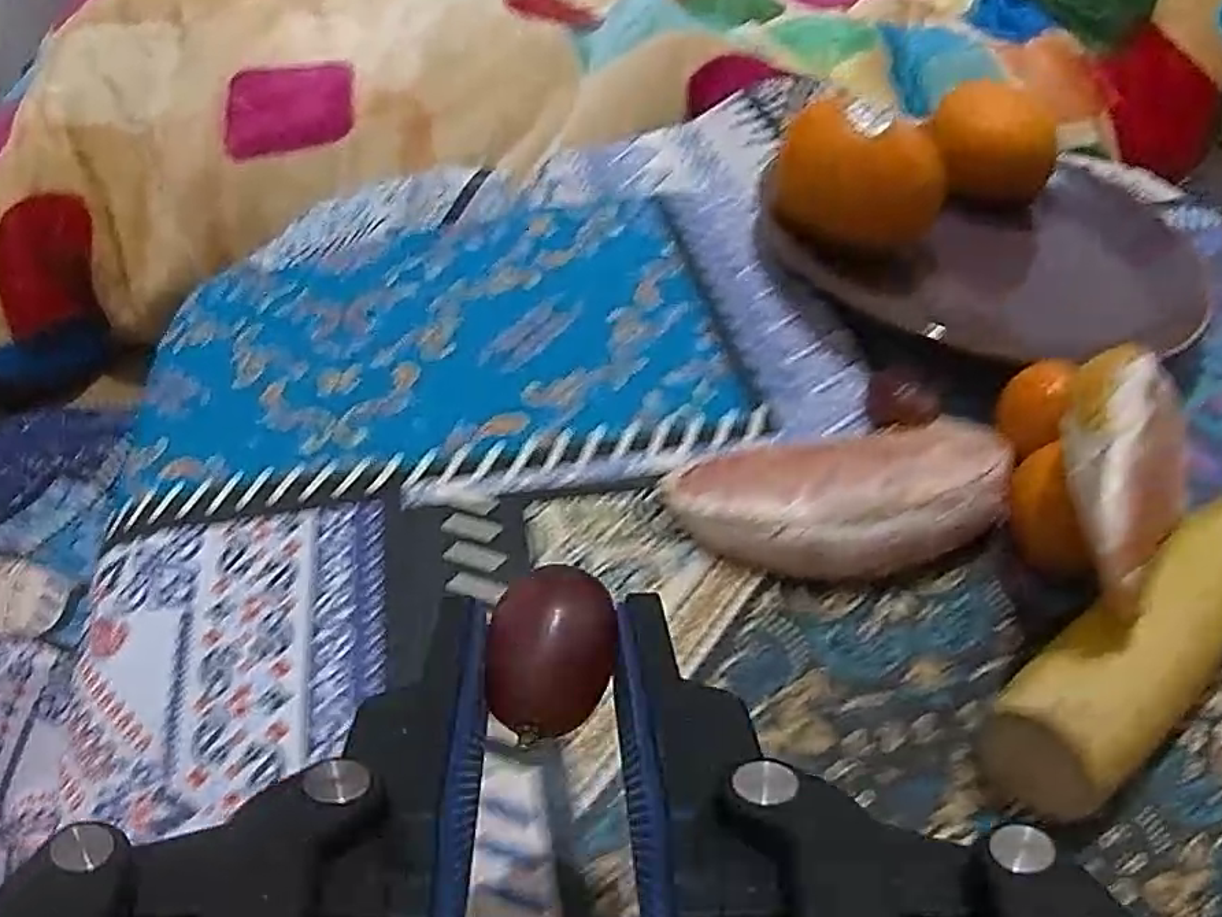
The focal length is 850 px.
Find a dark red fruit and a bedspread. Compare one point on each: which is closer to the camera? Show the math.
Dark red fruit: at (550, 650), depth ≈ 10.9 cm
Bedspread: at (307, 622), depth ≈ 20.1 cm
Compare the depths: 10.9 < 20.1
Closer: dark red fruit
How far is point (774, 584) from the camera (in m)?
0.204
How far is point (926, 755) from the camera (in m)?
0.163
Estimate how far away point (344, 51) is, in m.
0.554
